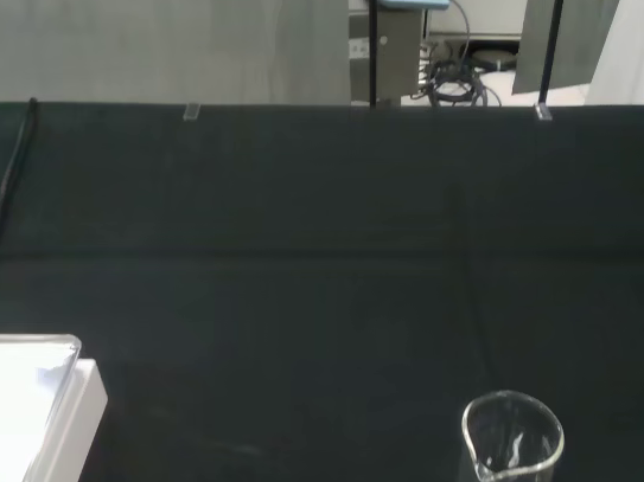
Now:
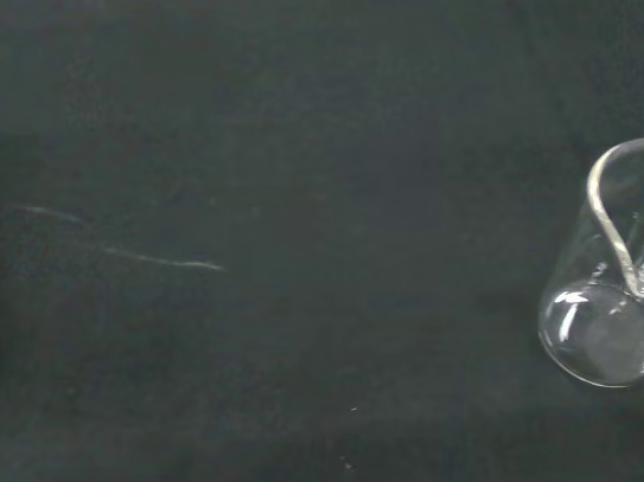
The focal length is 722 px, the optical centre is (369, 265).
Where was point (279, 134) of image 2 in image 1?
[315, 367]
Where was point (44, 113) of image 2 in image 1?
[180, 346]
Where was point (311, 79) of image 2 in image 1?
[339, 334]
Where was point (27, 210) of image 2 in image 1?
[164, 405]
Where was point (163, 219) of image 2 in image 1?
[239, 415]
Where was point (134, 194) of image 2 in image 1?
[225, 399]
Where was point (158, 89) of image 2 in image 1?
[247, 335]
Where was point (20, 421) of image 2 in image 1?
out of view
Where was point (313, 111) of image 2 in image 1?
[337, 354]
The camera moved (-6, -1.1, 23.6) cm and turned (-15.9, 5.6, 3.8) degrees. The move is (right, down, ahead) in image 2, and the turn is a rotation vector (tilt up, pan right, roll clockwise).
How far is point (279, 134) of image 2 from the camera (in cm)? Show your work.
In image 1: (315, 367)
Lens distortion: small
With the camera's turn undone = (315, 367) rotated by (15.9, -5.6, -3.8) degrees = (243, 171)
Shift in y = 171 − 134 = 37 px
Pixels from centre = 171 − 265 = -94 px
Depth = (focal length × move down − pixels from centre × move ahead) / shift = (722 × (-1.1) − (-94) × 23.6) / 37 = (-794.2 − (-2218.4)) / 37 = 1424.2 / 37 = 38.5 cm
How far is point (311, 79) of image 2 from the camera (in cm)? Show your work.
In image 1: (339, 334)
Lens distortion: small
With the camera's turn undone = (339, 334) rotated by (15.9, -5.6, -3.8) degrees = (265, 136)
Shift in y = 136 − 79 = 57 px
Pixels from centre = 136 − 265 = -129 px
Depth = (focal length × move down − pixels from centre × move ahead) / shift = (722 × (-1.1) − (-129) × 23.6) / 57 = (-794.2 − (-3044.4)) / 57 = 2250.2 / 57 = 39.5 cm
